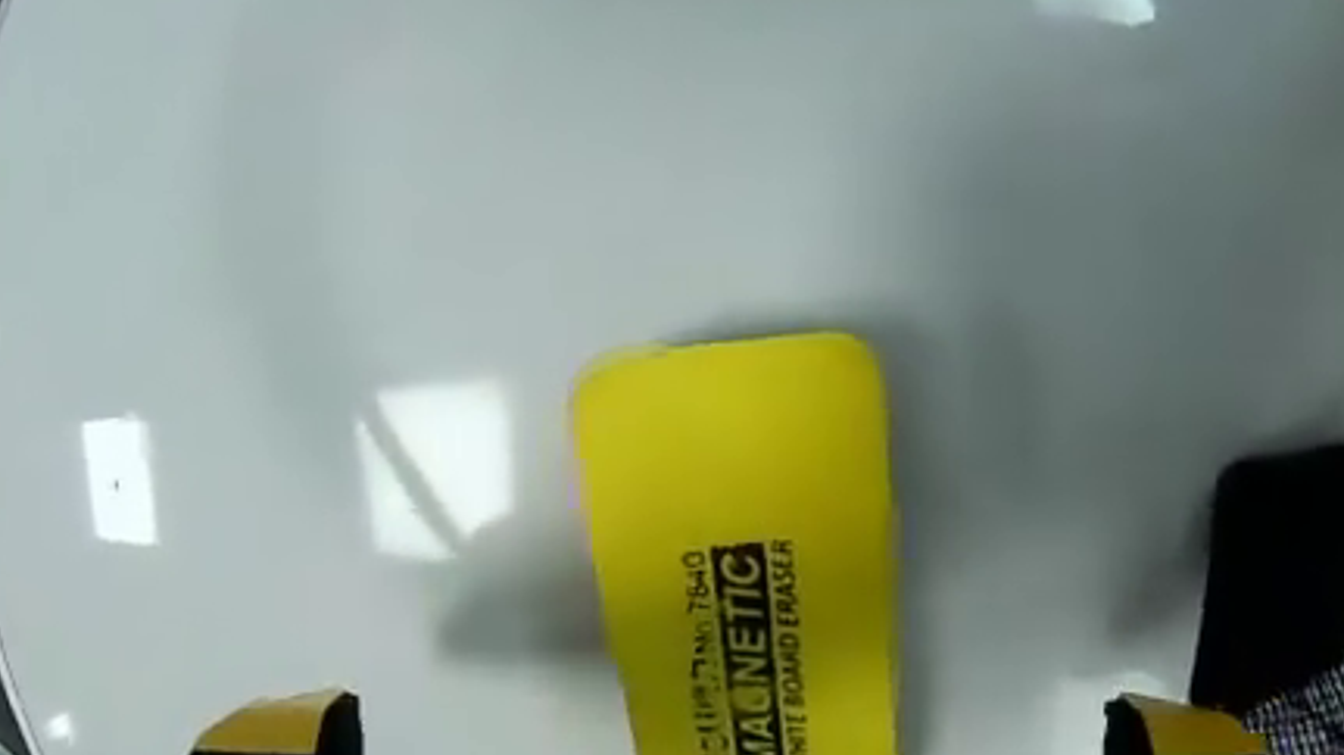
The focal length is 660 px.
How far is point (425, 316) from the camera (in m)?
0.126
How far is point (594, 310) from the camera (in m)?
0.126
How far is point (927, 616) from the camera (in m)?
0.133
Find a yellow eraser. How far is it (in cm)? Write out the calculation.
Location: (734, 457)
Edges: (606, 629), (894, 597)
Size in the image = √((894 − 606)² + (629 − 597)²) = 290 px
Physical size ≈ 4.9 cm
Distance = focal length × physical size ÷ size in the image = 660 × 4.9 ÷ 290 = 11.2 cm
